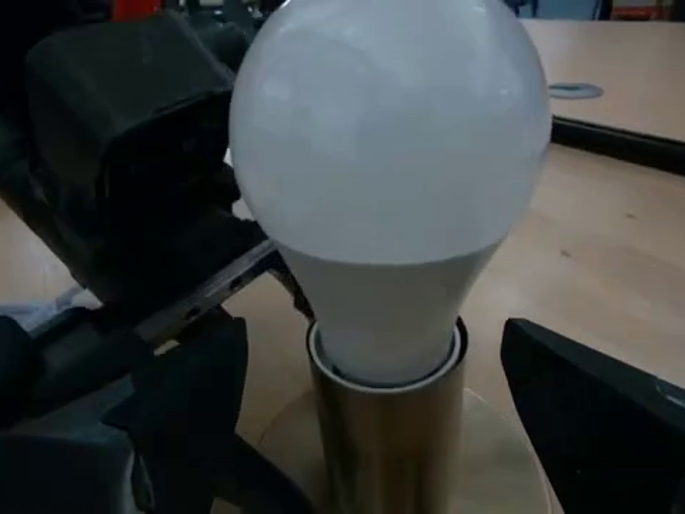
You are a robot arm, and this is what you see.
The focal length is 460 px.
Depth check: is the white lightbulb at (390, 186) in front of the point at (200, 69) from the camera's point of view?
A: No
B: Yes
B: Yes
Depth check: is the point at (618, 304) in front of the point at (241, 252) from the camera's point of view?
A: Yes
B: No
B: No
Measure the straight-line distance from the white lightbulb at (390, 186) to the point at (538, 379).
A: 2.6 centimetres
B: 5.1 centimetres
B: 5.1 centimetres
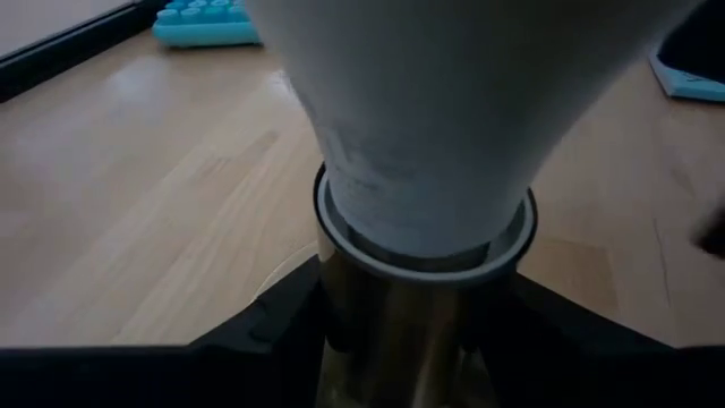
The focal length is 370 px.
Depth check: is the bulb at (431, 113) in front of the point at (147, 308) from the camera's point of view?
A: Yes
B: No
A: Yes
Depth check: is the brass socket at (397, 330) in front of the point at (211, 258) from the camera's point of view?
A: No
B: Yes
B: Yes
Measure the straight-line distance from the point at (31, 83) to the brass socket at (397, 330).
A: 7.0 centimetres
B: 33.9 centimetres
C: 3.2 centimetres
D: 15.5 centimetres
B: 33.9 centimetres
